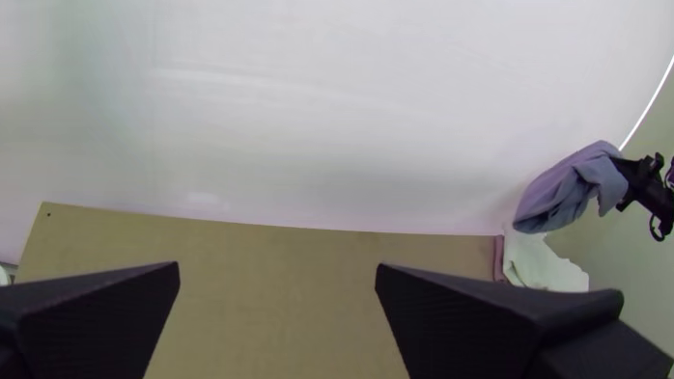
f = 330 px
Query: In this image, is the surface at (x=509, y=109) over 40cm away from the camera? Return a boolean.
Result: true
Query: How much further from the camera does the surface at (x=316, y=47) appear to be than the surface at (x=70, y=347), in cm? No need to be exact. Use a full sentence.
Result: The depth of the surface at (x=316, y=47) exceeds that of the surface at (x=70, y=347) by 38cm.
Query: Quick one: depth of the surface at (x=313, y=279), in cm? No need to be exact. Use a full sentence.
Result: In camera coordinates, the surface at (x=313, y=279) has a depth of 52cm.
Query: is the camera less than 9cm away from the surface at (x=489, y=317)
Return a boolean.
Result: true
